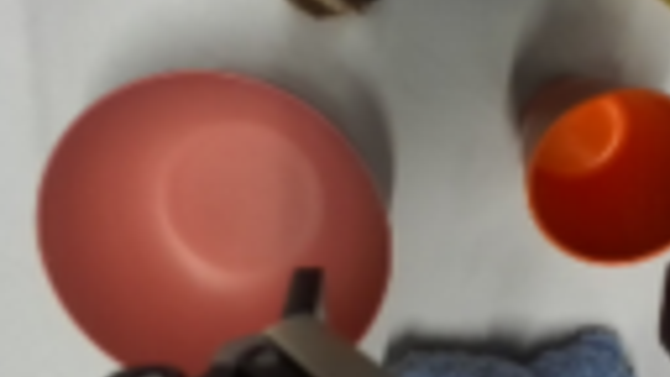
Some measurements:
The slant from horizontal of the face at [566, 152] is 2°.
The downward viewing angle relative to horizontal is 70°.
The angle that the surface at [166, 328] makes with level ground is 64°.
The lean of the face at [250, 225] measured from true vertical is 88°.
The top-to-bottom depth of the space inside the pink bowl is 5.5 cm.
